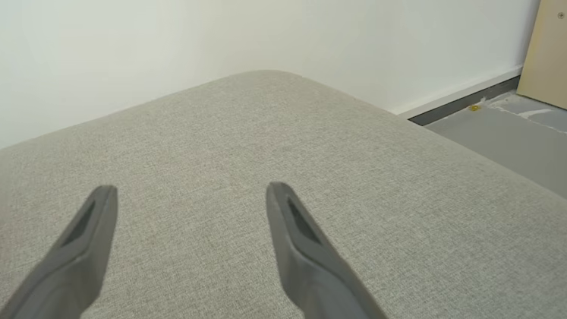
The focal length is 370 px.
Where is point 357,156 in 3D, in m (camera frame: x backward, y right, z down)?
(-0.318, 0.058, -0.002)

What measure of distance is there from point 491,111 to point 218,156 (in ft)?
2.94

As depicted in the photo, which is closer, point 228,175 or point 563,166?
point 228,175

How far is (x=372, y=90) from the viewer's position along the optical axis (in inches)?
33.13

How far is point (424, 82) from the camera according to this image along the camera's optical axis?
0.91m

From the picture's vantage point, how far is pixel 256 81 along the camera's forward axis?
0.49 metres

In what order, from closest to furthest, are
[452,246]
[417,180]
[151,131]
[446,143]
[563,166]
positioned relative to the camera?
1. [452,246]
2. [417,180]
3. [446,143]
4. [151,131]
5. [563,166]

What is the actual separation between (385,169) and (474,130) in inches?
29.34

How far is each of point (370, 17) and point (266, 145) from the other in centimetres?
53.0

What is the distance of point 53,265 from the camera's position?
0.07m

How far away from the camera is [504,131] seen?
0.94 metres

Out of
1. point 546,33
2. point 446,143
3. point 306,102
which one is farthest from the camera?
point 546,33

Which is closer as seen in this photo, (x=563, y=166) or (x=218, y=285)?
(x=218, y=285)

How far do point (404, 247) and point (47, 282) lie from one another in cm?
20.8

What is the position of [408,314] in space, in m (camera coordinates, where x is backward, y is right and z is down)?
(-0.198, 0.062, 0.078)

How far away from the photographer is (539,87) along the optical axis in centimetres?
103.3

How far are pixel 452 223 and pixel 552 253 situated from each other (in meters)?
0.05

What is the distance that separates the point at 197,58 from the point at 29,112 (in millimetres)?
284

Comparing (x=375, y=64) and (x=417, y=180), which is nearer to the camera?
(x=417, y=180)

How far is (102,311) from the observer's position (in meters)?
0.19

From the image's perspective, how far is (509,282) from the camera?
214 mm

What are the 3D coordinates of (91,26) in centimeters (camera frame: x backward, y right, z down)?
(-52.2, -28.3, -20.1)

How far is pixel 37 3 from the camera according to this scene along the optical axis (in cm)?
47.5
